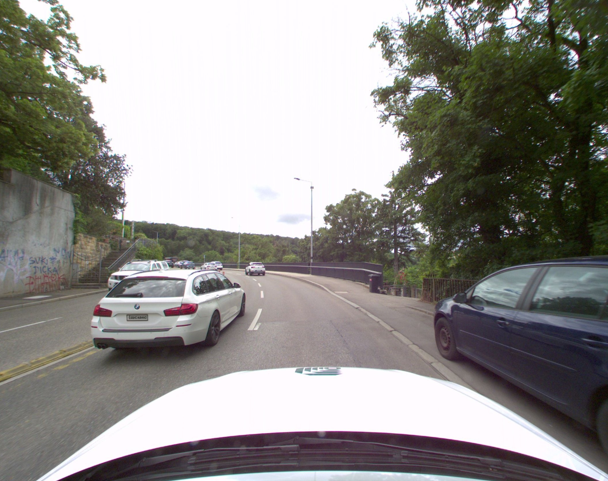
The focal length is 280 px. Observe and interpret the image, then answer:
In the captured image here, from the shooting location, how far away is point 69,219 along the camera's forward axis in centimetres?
1605

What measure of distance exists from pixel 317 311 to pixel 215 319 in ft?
13.0

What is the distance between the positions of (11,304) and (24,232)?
406 centimetres

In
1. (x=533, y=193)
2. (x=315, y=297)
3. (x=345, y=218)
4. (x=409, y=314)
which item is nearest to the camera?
(x=533, y=193)

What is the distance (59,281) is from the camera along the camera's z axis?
1506cm

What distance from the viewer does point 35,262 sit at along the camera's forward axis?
1383 centimetres

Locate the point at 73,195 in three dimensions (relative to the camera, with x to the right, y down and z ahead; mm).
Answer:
(-12808, -2412, 16344)

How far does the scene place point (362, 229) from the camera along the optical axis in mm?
29364

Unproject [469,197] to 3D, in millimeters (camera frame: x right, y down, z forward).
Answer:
(3928, -992, 6573)

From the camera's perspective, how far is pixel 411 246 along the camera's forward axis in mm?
25417

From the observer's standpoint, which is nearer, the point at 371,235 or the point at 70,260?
the point at 70,260

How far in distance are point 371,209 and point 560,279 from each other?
2616 cm

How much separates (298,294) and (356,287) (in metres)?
4.02

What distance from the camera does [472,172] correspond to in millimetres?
4883

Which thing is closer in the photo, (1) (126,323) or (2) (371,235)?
(1) (126,323)

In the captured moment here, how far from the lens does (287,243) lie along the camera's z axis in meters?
49.7

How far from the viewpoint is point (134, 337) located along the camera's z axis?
375cm

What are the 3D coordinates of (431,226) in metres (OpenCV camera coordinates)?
(3.66, -0.38, 7.92)

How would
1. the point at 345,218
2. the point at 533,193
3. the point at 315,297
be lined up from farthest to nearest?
1. the point at 345,218
2. the point at 315,297
3. the point at 533,193

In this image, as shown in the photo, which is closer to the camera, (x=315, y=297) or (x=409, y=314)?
(x=409, y=314)

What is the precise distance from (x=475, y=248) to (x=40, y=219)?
18.5 m

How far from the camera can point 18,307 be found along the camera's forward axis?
10.8m

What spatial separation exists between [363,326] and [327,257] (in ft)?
93.9
